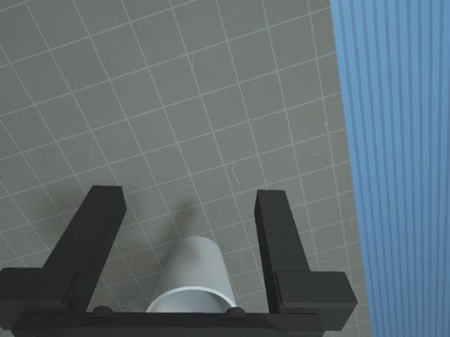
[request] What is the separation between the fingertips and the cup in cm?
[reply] approximately 11.6cm
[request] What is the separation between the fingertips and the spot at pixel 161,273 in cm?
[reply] approximately 20.2cm
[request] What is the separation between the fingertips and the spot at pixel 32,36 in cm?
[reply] approximately 18.5cm
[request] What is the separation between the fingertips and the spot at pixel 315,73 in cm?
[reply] approximately 16.0cm
